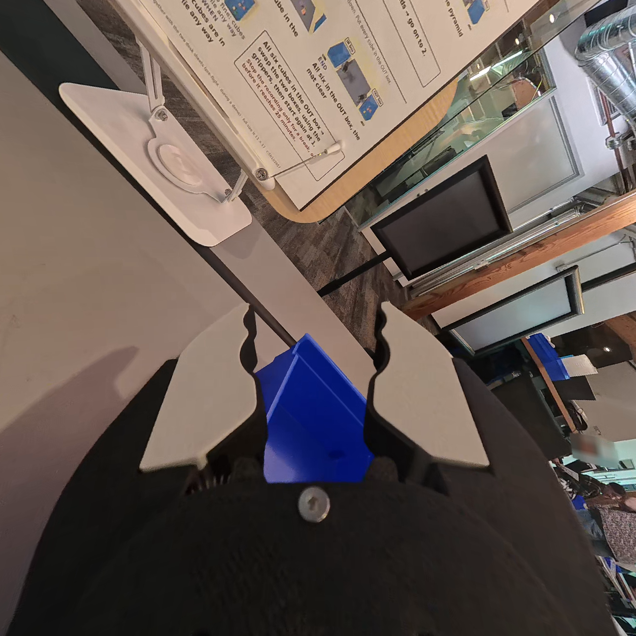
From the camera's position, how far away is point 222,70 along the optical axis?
0.818 feet

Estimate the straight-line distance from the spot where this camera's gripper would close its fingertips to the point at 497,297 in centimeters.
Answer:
514.9

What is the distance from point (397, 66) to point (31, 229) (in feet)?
1.184

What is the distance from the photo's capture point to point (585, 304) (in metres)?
4.401

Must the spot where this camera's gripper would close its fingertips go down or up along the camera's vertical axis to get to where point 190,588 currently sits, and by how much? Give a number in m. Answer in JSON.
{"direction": "down", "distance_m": 0.048}

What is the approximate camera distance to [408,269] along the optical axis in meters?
0.878

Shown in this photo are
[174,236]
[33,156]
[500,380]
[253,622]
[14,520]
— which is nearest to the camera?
[253,622]

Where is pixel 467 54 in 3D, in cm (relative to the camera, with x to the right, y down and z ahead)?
(14.8, -26.1, 26.5)

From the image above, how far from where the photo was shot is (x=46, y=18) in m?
0.319

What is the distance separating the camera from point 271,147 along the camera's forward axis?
27.7cm

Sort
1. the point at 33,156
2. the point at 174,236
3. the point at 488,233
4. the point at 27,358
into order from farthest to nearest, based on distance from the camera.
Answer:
the point at 488,233
the point at 174,236
the point at 33,156
the point at 27,358

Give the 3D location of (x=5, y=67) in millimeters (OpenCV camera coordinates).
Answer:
(-303, -243, 259)

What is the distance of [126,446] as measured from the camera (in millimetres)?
64

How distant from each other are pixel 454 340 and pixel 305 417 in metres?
0.600

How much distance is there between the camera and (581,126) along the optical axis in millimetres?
2798

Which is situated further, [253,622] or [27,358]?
[27,358]

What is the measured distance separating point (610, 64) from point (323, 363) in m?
3.701

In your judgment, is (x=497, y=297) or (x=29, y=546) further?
(x=497, y=297)

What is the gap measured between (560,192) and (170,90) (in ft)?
13.414

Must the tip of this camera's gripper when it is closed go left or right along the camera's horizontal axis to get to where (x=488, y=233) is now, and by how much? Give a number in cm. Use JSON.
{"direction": "right", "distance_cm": 48.8}

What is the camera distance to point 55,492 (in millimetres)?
172

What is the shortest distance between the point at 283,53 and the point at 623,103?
376.0 centimetres

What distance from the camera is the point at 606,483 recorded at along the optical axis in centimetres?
369.5

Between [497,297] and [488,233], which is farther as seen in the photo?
[497,297]

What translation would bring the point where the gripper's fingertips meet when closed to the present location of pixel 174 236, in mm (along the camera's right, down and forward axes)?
(-177, -95, 186)

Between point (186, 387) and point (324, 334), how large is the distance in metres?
0.434

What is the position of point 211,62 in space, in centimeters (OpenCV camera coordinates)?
(-9.8, -23.6, 24.6)
